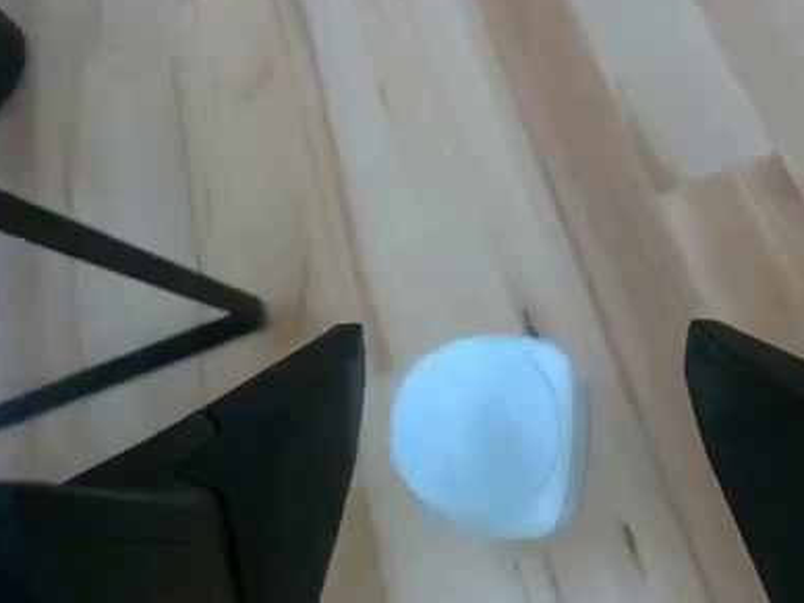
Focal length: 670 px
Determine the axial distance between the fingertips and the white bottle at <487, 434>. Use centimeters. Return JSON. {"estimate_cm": 2.4}
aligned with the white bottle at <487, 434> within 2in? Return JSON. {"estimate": true}
